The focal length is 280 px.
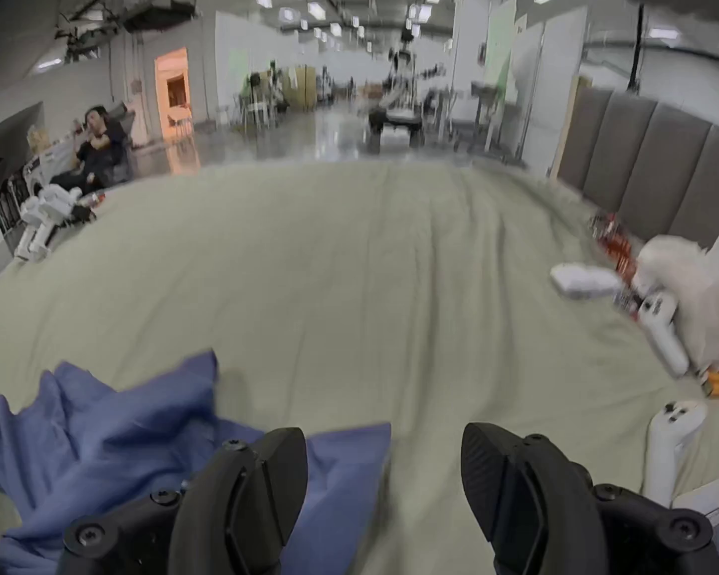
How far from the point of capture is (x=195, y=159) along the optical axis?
10.918ft

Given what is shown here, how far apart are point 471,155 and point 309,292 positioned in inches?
128.13

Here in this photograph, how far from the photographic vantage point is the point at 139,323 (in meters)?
0.279

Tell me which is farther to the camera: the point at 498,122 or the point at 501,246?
the point at 498,122

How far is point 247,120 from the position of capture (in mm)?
4572

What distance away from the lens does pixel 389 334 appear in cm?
26.6

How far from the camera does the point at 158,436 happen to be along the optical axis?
154 mm

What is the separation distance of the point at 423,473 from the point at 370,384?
84 millimetres

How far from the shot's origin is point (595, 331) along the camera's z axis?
25.3 centimetres

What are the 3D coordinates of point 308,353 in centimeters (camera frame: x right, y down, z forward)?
(-4.7, 5.9, 25.1)

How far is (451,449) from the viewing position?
17.7 cm

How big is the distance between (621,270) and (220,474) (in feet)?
1.831

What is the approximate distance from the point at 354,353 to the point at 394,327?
0.162 ft

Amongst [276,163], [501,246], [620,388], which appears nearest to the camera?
[620,388]

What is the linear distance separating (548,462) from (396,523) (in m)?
0.135

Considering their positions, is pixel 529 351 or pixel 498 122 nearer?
pixel 529 351

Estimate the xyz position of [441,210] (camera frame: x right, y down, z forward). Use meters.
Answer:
(0.143, -0.138, 0.478)

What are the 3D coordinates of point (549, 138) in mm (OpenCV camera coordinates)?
(1654, -1384, 1940)

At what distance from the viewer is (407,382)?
225 mm

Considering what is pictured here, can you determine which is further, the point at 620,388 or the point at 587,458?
the point at 620,388

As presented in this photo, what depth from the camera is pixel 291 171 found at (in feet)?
2.257

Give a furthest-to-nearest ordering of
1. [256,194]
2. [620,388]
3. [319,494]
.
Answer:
[256,194], [620,388], [319,494]

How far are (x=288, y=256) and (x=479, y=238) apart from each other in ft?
0.917
